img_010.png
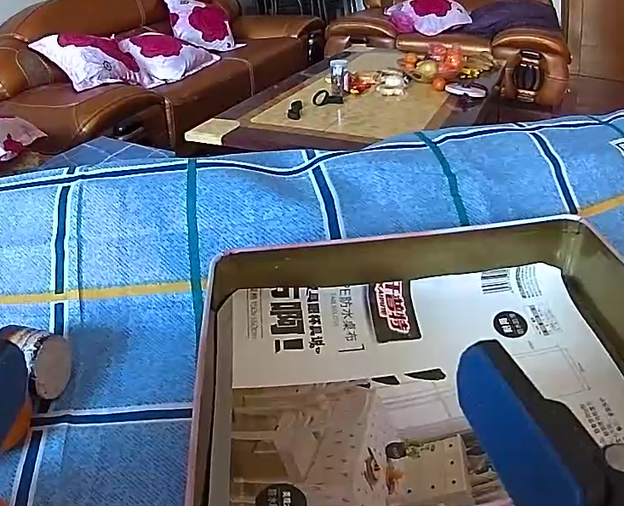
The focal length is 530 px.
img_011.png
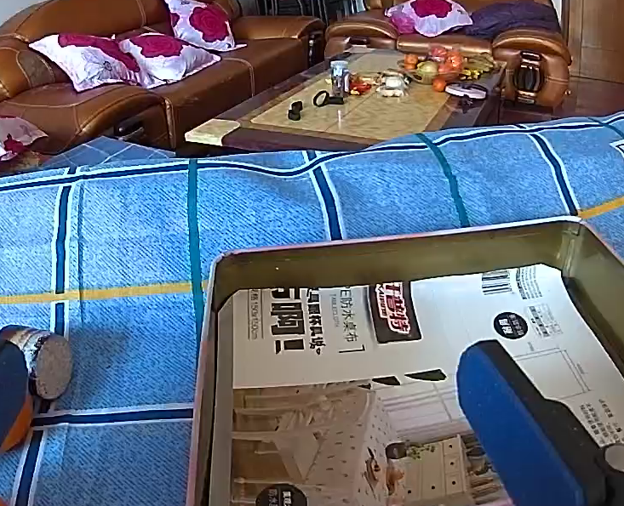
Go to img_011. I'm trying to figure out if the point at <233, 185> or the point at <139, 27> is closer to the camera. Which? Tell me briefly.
Should be the point at <233, 185>.
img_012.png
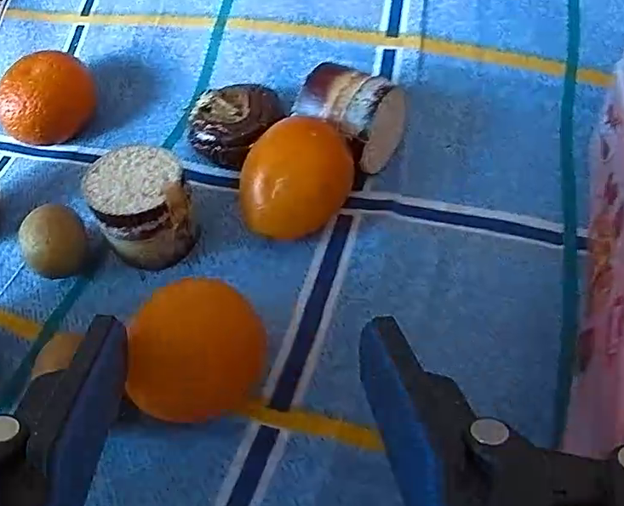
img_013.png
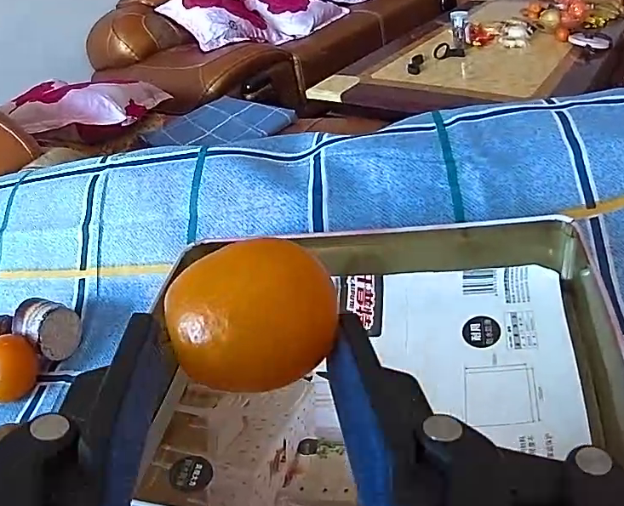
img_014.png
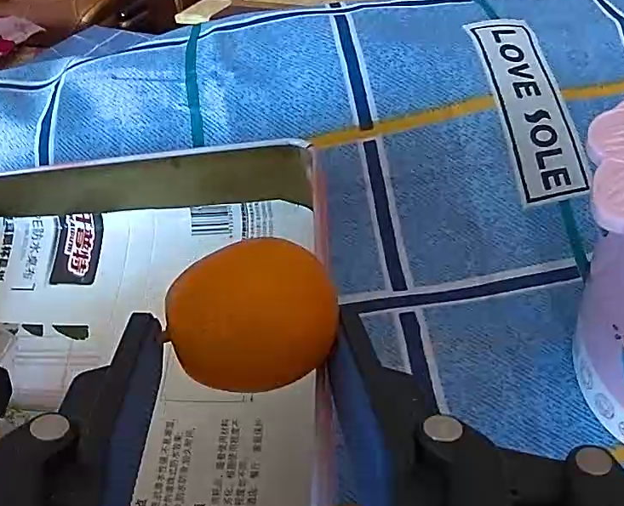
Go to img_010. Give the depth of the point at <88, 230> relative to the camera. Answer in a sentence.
I'd estimate 28.4 cm.
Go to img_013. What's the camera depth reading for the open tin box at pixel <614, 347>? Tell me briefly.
Approximately 16.9 cm.
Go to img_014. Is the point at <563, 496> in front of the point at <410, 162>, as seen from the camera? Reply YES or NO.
YES
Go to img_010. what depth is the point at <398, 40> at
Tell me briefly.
298.8 cm or so.
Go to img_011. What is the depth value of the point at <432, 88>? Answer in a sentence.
I'd say 174.5 cm.
